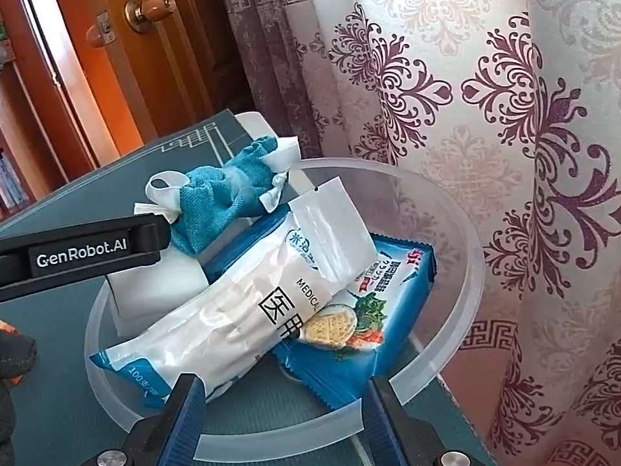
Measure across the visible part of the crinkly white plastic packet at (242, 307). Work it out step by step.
Actual size ≈ 12.3 cm
Edge pixels: (142, 386), (360, 217)
Size in pixels = √((360 − 142)² + (386 − 217)²) = 276 px
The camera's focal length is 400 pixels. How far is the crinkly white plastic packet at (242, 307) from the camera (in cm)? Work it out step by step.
Depth = focal length × actual size / size in pixels = 400 × 12.3 / 276 = 17.8 cm
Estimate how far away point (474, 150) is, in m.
0.281
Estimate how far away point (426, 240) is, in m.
0.225
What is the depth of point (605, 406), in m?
0.220
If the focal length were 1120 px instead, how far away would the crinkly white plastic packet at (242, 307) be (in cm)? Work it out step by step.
Depth = focal length × actual size / size in pixels = 1120 × 12.3 / 276 = 49.9 cm
